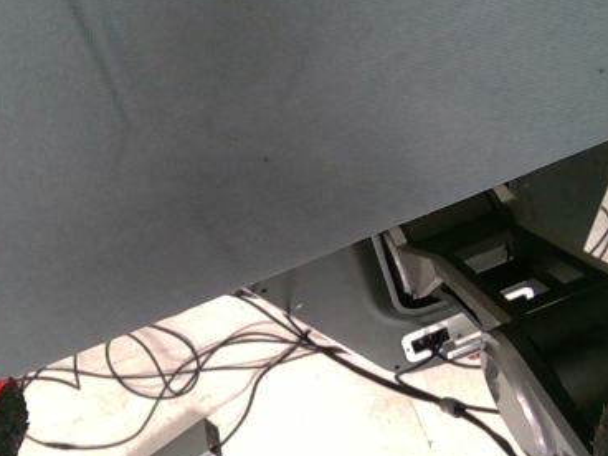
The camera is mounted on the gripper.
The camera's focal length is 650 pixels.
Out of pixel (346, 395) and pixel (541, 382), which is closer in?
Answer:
pixel (541, 382)
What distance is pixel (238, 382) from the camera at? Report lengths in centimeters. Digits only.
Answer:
140.0
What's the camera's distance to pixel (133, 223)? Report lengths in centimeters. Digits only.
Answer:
19.8
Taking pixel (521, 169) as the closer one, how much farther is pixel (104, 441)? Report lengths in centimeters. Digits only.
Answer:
117.7
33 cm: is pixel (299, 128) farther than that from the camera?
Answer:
No.
